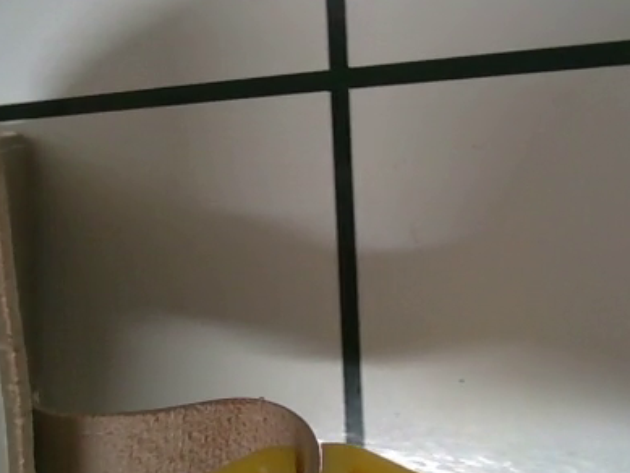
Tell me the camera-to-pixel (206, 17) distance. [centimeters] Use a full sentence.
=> In this image, the depth of pixel (206, 17) is roughly 12.9 cm.
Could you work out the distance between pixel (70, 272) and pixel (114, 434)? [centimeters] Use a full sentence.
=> The direct distance between pixel (70, 272) and pixel (114, 434) works out to 4.0 cm.
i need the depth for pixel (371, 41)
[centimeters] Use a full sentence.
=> The depth of pixel (371, 41) is 11.8 cm.
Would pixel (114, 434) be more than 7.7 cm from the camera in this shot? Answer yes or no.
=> Yes
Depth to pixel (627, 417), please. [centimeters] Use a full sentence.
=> In this image, the depth of pixel (627, 417) is roughly 11.2 cm.
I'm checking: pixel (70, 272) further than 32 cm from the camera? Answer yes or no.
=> No
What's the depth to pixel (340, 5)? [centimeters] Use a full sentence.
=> The depth of pixel (340, 5) is 11.9 cm.
